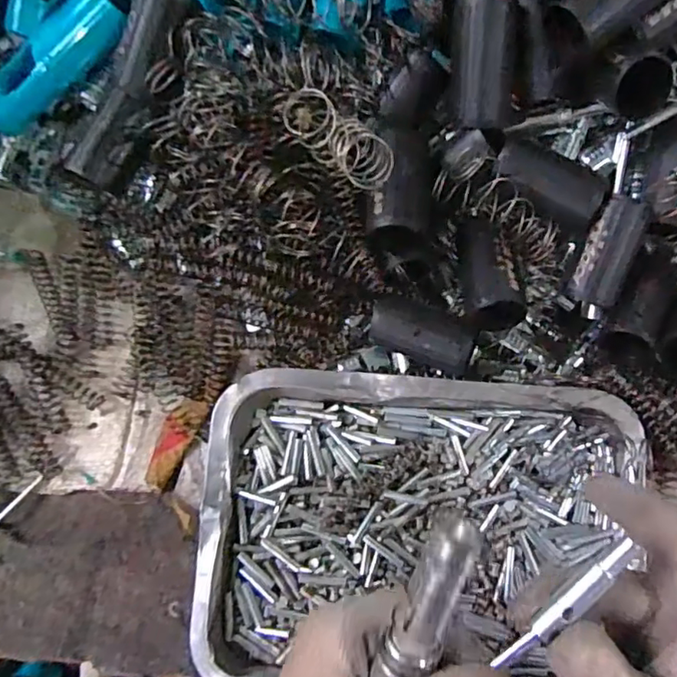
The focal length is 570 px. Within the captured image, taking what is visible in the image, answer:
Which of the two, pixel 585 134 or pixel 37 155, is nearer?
pixel 585 134

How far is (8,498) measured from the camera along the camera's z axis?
0.395 meters

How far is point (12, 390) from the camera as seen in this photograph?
41.2 cm

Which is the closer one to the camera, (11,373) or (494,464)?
(494,464)

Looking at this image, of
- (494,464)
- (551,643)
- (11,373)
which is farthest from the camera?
(11,373)

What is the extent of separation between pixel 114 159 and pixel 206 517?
212mm

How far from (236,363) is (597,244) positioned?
23.9 centimetres

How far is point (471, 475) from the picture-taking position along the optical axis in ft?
1.118

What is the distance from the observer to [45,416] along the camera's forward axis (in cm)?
40.4

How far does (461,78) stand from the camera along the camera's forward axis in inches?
12.09

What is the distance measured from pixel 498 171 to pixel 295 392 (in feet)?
0.575

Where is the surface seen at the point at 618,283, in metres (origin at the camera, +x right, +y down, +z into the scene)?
(0.161, -0.030, 0.304)

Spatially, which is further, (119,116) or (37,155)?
(37,155)

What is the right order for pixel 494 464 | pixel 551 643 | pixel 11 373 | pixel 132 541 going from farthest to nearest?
pixel 11 373
pixel 132 541
pixel 494 464
pixel 551 643

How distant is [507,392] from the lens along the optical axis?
12.90 inches

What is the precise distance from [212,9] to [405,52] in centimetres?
10.6

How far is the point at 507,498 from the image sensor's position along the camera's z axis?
1.094 feet

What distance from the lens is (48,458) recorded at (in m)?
0.398

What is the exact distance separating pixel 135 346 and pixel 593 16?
1.081 ft

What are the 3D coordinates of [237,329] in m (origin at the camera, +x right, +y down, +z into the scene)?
(-0.061, -0.003, 0.397)

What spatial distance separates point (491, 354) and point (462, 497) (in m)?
0.093

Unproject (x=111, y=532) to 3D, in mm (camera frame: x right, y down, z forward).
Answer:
(-134, 123, 377)

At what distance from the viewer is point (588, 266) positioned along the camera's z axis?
307 mm
